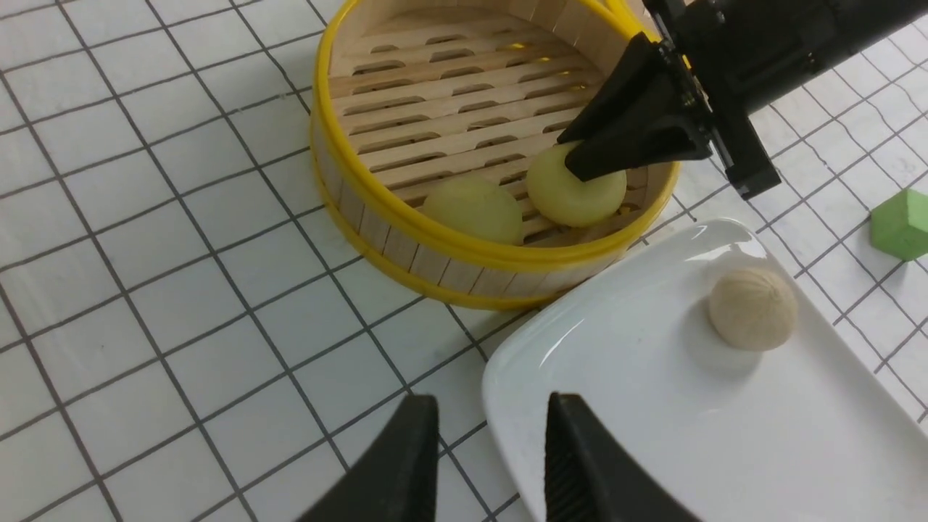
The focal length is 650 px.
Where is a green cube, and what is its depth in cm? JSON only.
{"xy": [900, 223], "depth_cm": 46.6}
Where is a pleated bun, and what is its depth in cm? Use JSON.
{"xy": [752, 310], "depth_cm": 38.9}
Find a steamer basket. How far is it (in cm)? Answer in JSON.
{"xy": [464, 249], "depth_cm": 32.6}
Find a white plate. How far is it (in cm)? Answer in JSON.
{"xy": [652, 436], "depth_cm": 36.8}
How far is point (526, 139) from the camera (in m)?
0.41
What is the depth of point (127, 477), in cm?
30.2
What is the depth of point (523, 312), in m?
0.39
